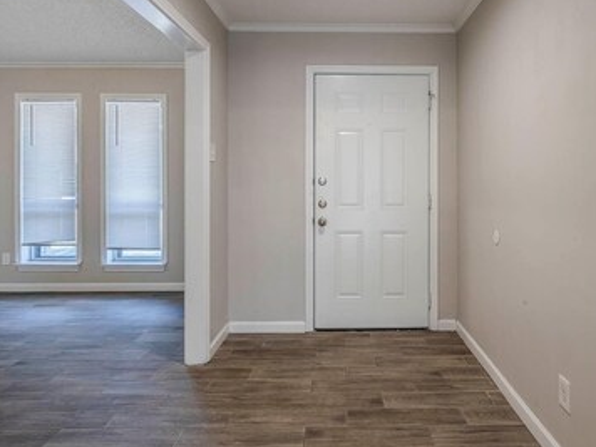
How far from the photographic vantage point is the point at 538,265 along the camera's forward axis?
202 cm

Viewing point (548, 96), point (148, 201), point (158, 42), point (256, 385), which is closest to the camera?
point (548, 96)

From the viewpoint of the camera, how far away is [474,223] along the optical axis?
9.84 ft

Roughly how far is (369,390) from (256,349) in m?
0.99

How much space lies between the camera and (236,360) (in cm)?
314

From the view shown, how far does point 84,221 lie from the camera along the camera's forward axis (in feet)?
16.9

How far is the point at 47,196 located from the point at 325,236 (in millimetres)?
3376

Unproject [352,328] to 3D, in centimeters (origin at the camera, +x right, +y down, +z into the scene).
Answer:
(45, 82, 361)

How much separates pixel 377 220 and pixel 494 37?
160 centimetres

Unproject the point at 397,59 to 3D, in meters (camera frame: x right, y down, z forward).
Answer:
(0.79, -1.30, 3.32)

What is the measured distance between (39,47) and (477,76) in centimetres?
416

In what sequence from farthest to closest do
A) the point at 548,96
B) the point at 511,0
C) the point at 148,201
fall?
the point at 148,201, the point at 511,0, the point at 548,96

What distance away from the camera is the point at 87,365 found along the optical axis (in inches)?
127

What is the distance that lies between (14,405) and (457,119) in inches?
132

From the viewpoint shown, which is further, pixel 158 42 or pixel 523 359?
pixel 158 42

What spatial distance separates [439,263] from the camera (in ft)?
11.4

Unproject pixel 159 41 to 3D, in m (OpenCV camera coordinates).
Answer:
(-1.26, -1.71, 4.11)

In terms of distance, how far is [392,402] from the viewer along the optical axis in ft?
8.16

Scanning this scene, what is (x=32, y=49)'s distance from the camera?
4.55m

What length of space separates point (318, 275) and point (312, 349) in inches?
22.4

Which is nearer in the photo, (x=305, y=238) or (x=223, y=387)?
(x=223, y=387)

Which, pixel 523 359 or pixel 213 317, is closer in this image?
pixel 523 359

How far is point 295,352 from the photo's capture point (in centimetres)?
324
